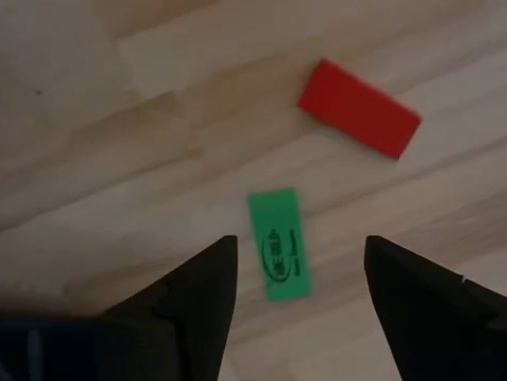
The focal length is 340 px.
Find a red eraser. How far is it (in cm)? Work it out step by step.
Pixel: (349, 105)
Endpoints: (309, 81), (409, 141)
Span in the image = √((409 - 309)² + (141 - 81)²) = 117 px
Physical span ≈ 4.8 cm
Depth = focal length × physical span / span in the image = 340 × 4.8 / 117 = 13.9 cm
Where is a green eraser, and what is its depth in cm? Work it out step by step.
Pixel: (274, 206)
Endpoints: (258, 249), (303, 241)
Span in the image = √((303 - 258)² + (249 - 241)²) = 46 px
Physical span ≈ 2.0 cm
Depth = focal length × physical span / span in the image = 340 × 2.0 / 46 = 14.8 cm
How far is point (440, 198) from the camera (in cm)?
15.4
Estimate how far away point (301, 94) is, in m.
0.134
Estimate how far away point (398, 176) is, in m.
0.149
